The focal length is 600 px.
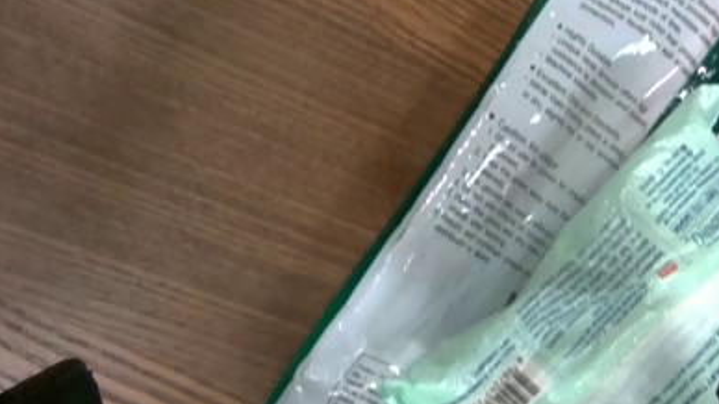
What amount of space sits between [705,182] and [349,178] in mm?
102

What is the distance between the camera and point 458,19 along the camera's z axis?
0.18 m

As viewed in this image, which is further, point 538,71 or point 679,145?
point 538,71

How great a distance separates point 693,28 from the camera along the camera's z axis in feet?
0.57

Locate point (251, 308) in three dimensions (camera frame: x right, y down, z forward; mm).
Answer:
(-33, 33, 194)

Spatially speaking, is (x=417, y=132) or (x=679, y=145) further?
(x=417, y=132)

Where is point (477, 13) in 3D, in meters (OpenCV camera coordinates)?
(0.037, -0.059, 0.185)

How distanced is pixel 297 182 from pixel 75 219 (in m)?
0.07

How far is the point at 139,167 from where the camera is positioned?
18.7cm

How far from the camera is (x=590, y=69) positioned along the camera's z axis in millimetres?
176

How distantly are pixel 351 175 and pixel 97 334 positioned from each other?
0.09m

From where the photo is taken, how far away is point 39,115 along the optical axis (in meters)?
0.18

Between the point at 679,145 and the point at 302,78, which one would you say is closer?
the point at 679,145

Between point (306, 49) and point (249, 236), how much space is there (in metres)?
0.06

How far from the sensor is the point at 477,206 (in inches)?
7.11

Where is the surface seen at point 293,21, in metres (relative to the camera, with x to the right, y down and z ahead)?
(-0.020, -0.055, 0.183)

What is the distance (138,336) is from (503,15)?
0.15 m

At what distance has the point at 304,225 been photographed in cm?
19.1

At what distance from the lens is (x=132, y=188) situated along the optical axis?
0.19 m

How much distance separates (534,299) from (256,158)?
92 mm

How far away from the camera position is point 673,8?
0.17 metres
